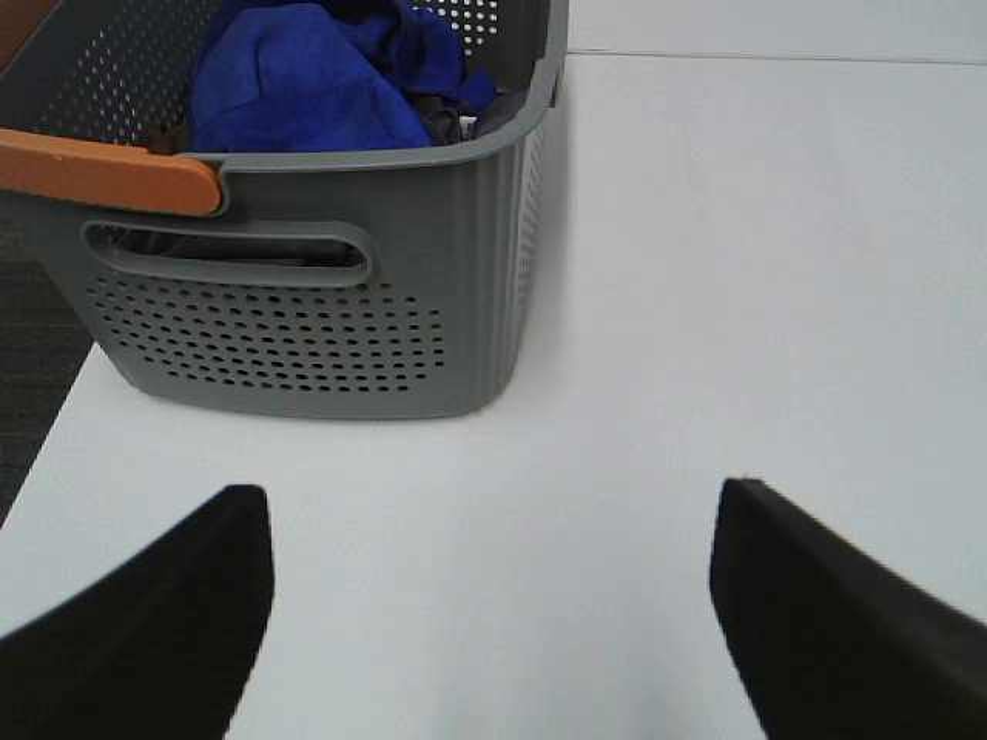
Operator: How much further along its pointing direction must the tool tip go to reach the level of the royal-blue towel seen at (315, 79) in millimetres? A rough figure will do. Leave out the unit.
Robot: 431
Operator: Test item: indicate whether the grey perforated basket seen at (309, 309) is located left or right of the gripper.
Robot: left
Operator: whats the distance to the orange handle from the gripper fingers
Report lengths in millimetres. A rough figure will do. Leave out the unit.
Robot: 233
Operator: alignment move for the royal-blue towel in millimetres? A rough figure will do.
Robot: 109 to the left, then 52 up
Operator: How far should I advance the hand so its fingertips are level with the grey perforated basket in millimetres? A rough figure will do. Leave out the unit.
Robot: 227
